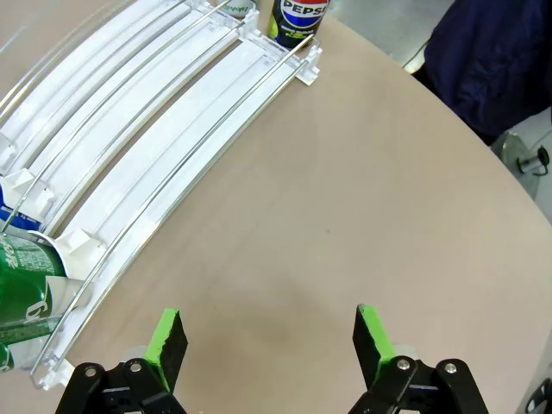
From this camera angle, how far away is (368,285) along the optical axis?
266mm

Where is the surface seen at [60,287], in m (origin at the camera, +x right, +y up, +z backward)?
(-0.134, -0.045, -0.159)

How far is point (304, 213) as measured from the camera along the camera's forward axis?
0.268 m

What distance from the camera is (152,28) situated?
27.5cm

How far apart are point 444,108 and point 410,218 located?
0.155m

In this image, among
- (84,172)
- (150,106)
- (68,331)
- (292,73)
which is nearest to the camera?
(68,331)

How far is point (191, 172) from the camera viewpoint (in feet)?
0.824

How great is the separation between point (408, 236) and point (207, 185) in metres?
0.191

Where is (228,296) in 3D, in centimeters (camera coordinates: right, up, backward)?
(-3.8, -6.5, -24.4)

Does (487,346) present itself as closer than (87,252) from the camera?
No

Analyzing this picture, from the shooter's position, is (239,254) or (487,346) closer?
(239,254)

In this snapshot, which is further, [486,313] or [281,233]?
[486,313]

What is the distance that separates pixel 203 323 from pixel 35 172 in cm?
20.5

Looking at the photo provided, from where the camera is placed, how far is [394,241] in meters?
0.278

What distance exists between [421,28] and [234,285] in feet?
6.662

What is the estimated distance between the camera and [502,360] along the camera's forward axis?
278mm

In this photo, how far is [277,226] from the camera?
0.262 meters

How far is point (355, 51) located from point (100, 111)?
276 mm

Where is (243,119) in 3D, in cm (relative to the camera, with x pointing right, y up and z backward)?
(-2.9, 8.4, -26.8)

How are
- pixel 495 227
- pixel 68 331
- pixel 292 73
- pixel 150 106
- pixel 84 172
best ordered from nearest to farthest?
pixel 68 331
pixel 84 172
pixel 150 106
pixel 292 73
pixel 495 227

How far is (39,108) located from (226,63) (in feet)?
0.648

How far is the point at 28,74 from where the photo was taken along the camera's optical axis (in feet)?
0.809

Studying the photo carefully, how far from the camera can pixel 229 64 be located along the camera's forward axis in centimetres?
27.8
